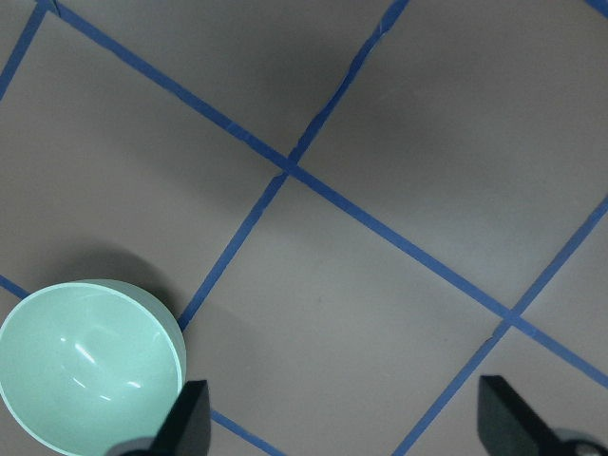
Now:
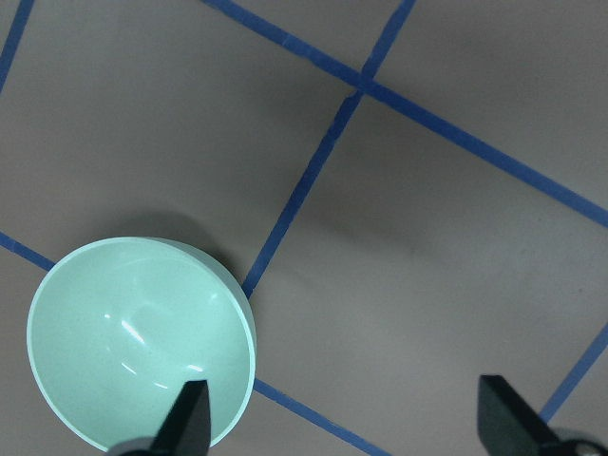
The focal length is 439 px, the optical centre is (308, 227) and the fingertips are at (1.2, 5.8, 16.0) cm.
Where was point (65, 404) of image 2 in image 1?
[22, 410]
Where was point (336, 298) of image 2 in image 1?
[257, 332]
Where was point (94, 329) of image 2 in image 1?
[51, 349]
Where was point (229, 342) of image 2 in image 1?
[164, 364]
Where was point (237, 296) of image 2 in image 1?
[169, 332]
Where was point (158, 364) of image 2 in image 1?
[104, 379]
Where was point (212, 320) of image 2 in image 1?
[152, 344]
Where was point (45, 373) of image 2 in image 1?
[7, 385]
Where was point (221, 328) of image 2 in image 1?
[159, 351]
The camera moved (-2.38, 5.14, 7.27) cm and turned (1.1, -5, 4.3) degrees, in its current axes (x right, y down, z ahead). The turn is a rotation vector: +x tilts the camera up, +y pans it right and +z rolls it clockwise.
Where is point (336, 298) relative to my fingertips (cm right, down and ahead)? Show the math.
Same point in image 1: (257, 332)
Lens distortion: small
With the camera's turn undone = (257, 332) rotated by (-1.1, 5, -4.3) degrees = (304, 342)
Parallax in y = 342 − 298 = 44 px
Pixels from centre = 342 − 227 = 115 px
Depth = (focal length × move down − pixels from centre × move ahead) / parallax = (439 × 5.14 − 115 × 7.27) / 44 = (2256.46 − 836.05) / 44 = 1420.41 / 44 = 32.3 cm
Right of the camera = (x − centre x) × depth / focal length = (336 − 308) × 32.3 / 439 = 2.1 cm
Down from the camera = (y − centre y) × depth / focal length = (298 − 227) × 32.3 / 439 = 5.2 cm
Offset = (right, down, depth) − fingertips = (2.1, 5.2, 32.3) − (1.2, 5.8, 16.0) = (0.9, -0.6, 16.3) cm
If I closed now, would that point be between the fingertips? no
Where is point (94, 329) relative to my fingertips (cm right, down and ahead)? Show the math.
Same point in image 1: (51, 349)
Lens distortion: small
With the camera's turn undone = (51, 349) rotated by (-1.1, 5, -4.3) degrees = (108, 369)
Parallax in y = 369 − 329 = 40 px
Pixels from centre = 369 − 227 = 142 px
Depth = (focal length × move down − pixels from centre × move ahead) / parallax = (439 × 5.14 − 142 × 7.27) / 40 = (2256.46 − 1032.34) / 40 = 1224.12 / 40 = 30.6 cm
Right of the camera = (x − centre x) × depth / focal length = (94 − 308) × 30.6 / 439 = -14.9 cm
Down from the camera = (y − centre y) × depth / focal length = (329 − 227) × 30.6 / 439 = 7.1 cm
Offset = (right, down, depth) − fingertips = (-14.9, 7.1, 30.6) − (1.2, 5.8, 16.0) = (-16.1, 1.3, 14.6) cm
If I closed now, would that point be between the fingertips? no
